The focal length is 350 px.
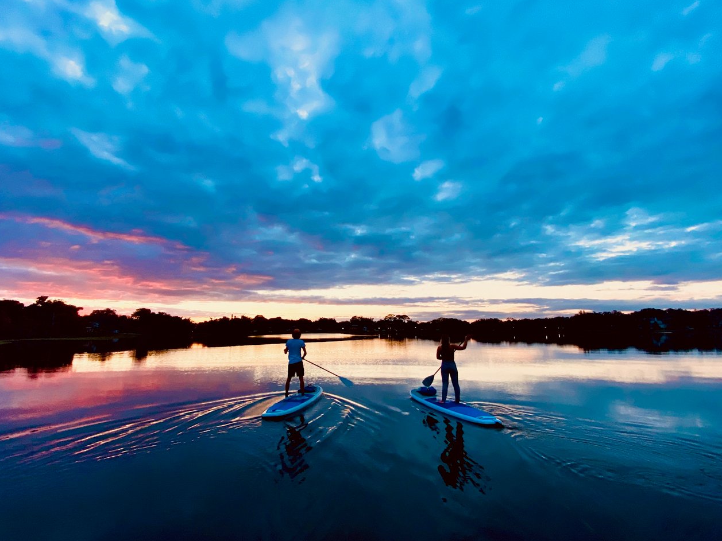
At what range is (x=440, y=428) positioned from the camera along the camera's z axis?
12.7m

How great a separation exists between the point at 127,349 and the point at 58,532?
6138 cm

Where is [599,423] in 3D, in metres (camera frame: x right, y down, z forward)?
(8.98, 5.82, 12.80)

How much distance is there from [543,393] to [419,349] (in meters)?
40.8

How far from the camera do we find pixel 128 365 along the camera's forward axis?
109 feet

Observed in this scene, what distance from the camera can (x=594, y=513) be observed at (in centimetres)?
667

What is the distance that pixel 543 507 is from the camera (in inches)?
272

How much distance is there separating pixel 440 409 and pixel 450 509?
8.16 m

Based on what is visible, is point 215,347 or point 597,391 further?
point 215,347

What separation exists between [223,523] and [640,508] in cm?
821

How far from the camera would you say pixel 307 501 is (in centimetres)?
724

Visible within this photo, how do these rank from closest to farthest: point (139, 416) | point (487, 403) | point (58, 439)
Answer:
1. point (58, 439)
2. point (139, 416)
3. point (487, 403)

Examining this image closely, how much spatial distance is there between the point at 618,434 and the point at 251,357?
38573 mm

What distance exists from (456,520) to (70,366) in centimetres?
3931

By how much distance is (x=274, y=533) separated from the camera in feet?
20.2

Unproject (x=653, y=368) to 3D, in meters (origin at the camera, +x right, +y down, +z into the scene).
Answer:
(26.09, 8.86, 30.17)

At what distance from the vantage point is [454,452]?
1015 centimetres

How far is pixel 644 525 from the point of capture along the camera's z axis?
246 inches

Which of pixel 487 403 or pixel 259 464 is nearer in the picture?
pixel 259 464

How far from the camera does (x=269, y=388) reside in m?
20.5

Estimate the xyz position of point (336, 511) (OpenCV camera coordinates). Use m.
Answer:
(-0.48, 4.80, 6.85)

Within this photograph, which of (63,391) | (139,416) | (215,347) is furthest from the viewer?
(215,347)
